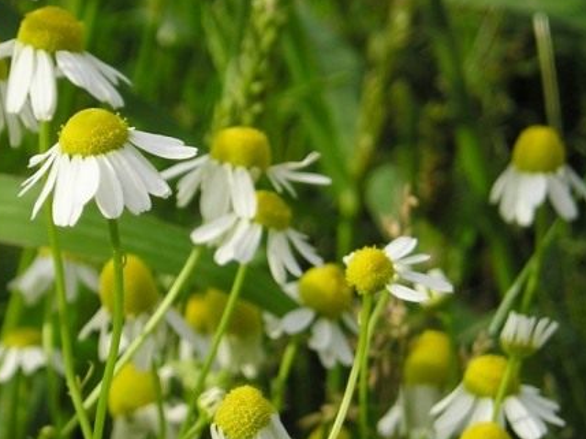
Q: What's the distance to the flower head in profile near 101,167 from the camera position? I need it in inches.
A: The depth is 10.5 inches.
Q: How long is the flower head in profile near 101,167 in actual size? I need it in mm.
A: I'd guess 19 millimeters.
